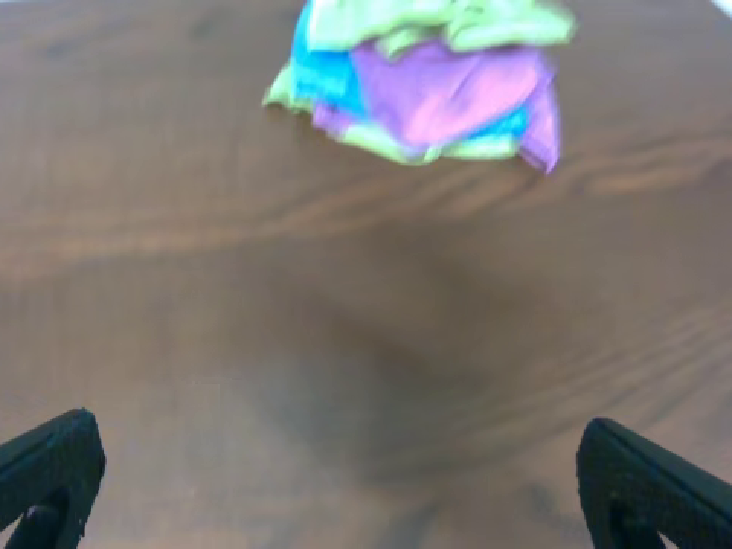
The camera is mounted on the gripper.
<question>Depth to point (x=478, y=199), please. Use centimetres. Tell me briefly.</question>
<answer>Close to 36.5 cm.</answer>
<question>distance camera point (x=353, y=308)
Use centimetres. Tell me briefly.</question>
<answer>Approximately 30.9 cm.</answer>
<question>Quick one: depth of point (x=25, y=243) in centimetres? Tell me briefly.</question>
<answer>Depth: 31.8 cm.</answer>
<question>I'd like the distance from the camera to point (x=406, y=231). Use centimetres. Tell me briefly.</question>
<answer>34.5 cm from the camera.</answer>
